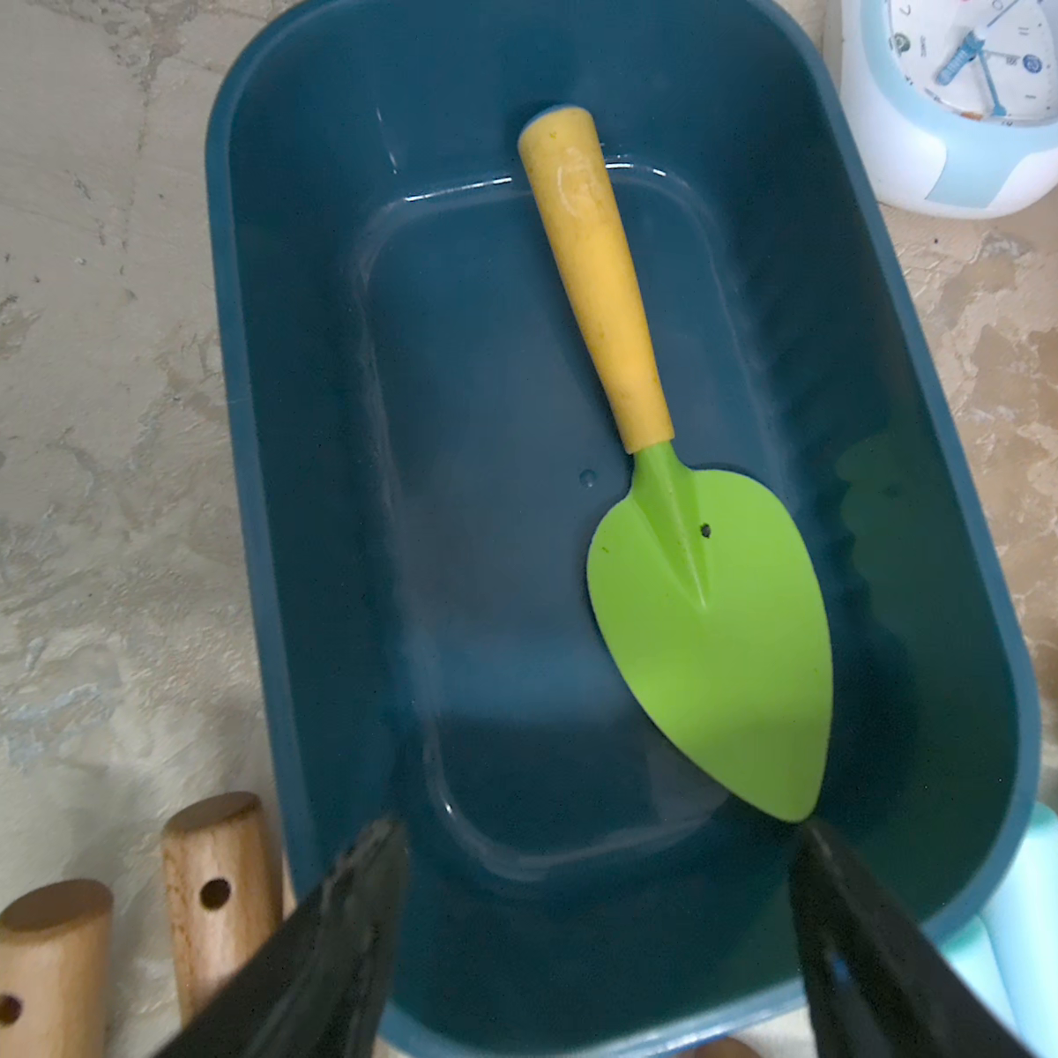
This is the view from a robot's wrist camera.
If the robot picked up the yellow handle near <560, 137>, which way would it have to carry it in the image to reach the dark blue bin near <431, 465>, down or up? down
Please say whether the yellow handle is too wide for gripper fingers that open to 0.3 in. yes
